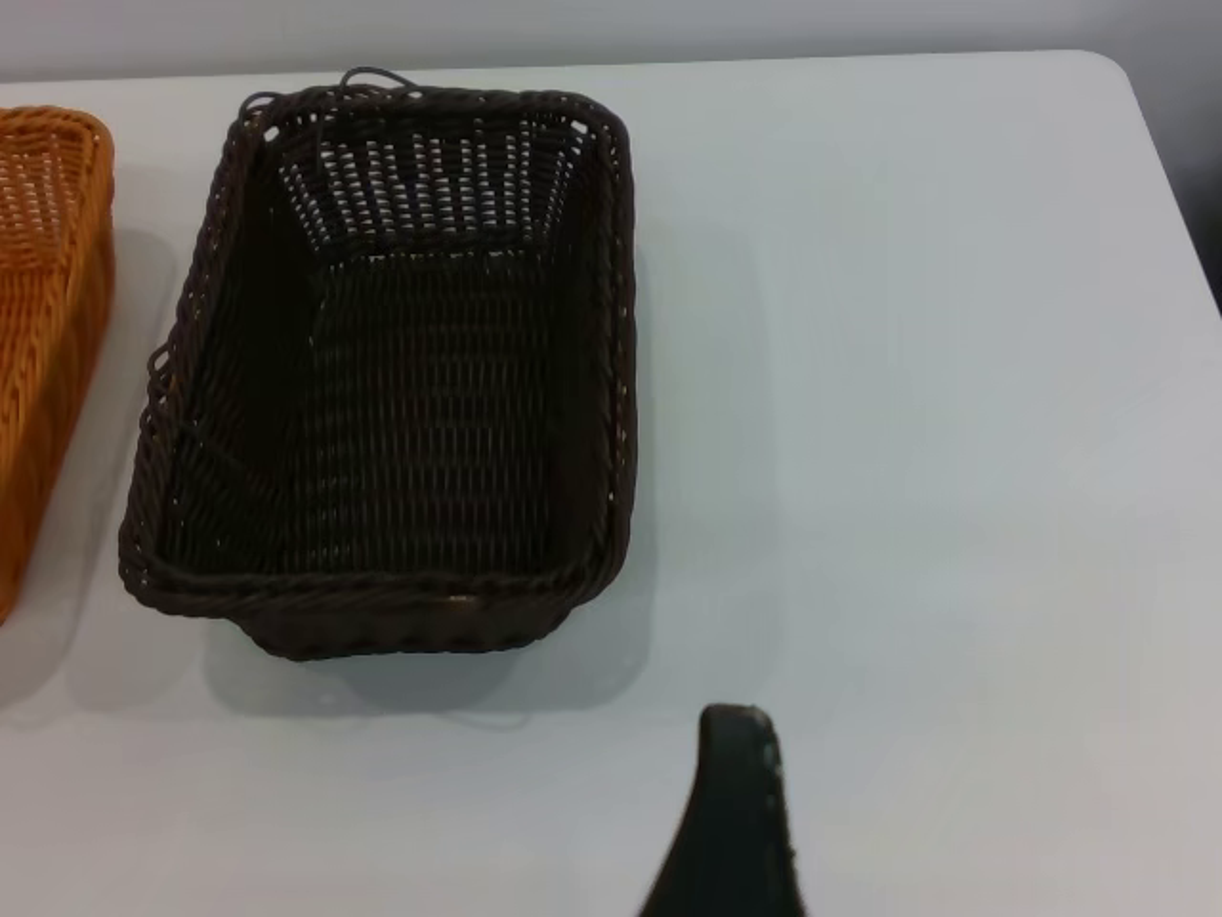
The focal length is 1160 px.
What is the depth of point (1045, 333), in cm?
60.4
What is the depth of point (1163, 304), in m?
0.612
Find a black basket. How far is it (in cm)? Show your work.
Location: (403, 365)
Opposite edges: (359, 655), (431, 88)
Apparent span = sqrt((431 - 359)**2 + (655 - 88)**2) = 572 px
Physical span ~ 28.3 cm
Depth = focal length * physical span / apparent span = 1160 * 28.3 / 572 = 57.4 cm
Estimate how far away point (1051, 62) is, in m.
0.722
